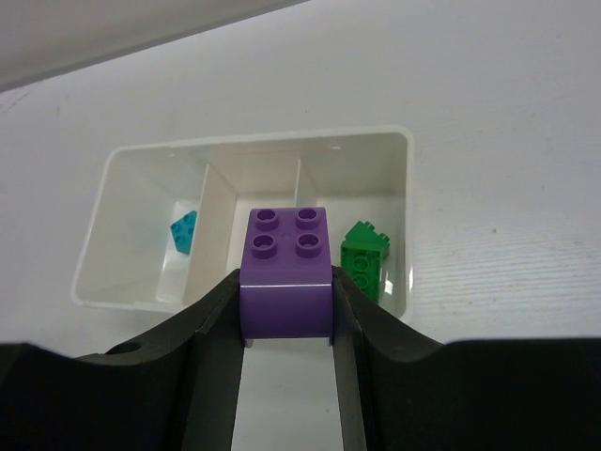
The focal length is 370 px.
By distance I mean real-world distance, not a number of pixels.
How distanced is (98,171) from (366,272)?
1.195 ft

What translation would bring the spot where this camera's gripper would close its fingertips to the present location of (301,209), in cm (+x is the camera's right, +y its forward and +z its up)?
(0.5, 0.4, 2.7)

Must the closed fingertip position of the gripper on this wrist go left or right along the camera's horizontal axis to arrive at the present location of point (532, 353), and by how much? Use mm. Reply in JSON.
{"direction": "right", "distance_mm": 26}

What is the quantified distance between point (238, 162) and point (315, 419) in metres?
0.225

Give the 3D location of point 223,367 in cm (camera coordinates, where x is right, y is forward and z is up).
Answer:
(-2.1, 9.7, -3.7)

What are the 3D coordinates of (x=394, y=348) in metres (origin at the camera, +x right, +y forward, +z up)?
(0.018, 0.071, -0.023)

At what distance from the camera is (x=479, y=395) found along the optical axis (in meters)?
0.031

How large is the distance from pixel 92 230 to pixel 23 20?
0.391 m

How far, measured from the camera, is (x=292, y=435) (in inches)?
11.93

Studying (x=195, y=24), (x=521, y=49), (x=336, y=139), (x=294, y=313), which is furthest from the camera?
(x=195, y=24)

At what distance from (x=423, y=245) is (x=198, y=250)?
19.3cm

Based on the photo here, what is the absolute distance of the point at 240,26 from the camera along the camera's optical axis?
1.553 ft

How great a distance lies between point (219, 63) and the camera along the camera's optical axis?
18.19 inches

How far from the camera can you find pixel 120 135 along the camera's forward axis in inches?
18.42

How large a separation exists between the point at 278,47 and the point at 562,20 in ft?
0.967

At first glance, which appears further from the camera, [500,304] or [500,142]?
[500,142]

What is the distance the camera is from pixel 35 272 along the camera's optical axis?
435mm

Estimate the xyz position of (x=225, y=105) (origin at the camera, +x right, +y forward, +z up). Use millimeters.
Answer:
(-90, 436, 144)

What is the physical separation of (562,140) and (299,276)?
31.6cm

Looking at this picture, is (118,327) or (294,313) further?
(118,327)

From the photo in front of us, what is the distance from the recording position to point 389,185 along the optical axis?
32.9cm

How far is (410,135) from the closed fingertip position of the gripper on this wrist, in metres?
0.158

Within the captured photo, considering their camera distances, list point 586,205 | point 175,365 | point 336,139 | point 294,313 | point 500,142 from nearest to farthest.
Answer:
point 175,365
point 294,313
point 336,139
point 586,205
point 500,142

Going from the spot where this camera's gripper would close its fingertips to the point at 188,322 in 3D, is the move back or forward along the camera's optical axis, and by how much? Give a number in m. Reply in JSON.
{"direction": "back", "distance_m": 0.059}

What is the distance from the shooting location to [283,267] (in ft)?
0.418

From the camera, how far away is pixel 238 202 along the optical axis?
1.254ft

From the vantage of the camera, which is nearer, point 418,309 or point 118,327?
point 418,309
